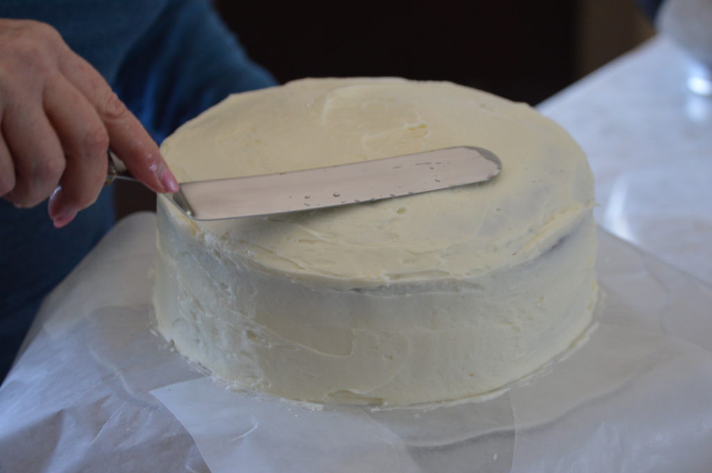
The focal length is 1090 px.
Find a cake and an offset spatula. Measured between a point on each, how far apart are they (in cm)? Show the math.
Cake: pixel (385, 253), depth ≈ 55.8 cm
Offset spatula: pixel (332, 183), depth ≈ 58.2 cm
Offset in the image plane ≈ 4.6 cm
Depth offset = 58.2 − 55.8 = 2.4 cm
Total distance = √(offset in the image plane² + depth offset²) = √(4.6² + 2.4²) = 5.2 cm
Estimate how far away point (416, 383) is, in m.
0.580
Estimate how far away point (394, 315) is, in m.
0.563
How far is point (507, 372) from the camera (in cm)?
59.6
